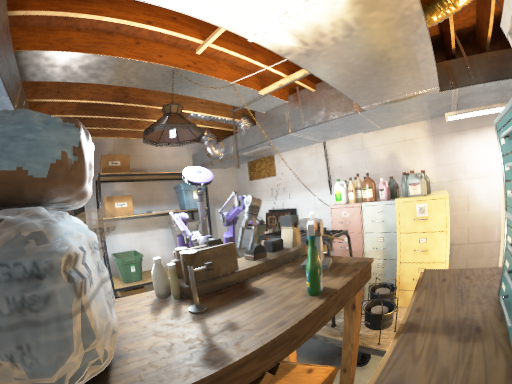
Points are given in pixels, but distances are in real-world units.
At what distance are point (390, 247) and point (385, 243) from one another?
0.07 m

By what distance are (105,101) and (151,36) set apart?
36.04 inches

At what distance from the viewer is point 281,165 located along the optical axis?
4.17 metres

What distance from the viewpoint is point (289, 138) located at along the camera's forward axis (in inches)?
112.17

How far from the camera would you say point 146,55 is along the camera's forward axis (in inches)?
57.26

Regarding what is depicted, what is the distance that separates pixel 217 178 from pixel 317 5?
13.965 feet

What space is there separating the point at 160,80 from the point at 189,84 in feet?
0.96

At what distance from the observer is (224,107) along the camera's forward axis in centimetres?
299.7

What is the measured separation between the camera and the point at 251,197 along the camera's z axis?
1.19 m

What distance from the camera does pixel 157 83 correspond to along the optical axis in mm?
1823

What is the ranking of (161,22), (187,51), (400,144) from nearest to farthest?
(161,22)
(187,51)
(400,144)

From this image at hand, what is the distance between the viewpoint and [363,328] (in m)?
1.51

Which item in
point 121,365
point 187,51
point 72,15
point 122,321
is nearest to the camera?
point 121,365

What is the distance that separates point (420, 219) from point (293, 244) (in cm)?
137.0

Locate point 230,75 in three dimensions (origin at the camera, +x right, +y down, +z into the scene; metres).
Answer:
(-0.251, -1.148, 2.048)

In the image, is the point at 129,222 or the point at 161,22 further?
the point at 129,222

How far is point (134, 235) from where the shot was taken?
3.46 metres

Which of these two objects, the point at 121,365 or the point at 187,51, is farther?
the point at 187,51

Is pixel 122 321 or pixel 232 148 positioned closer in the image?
pixel 122 321

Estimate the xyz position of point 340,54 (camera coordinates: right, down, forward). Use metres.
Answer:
(0.456, -0.742, 1.022)

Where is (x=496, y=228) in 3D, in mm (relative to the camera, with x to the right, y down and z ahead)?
(2927, 444, 1647)

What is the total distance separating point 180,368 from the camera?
0.40m

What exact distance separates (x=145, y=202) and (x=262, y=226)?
2.29 m
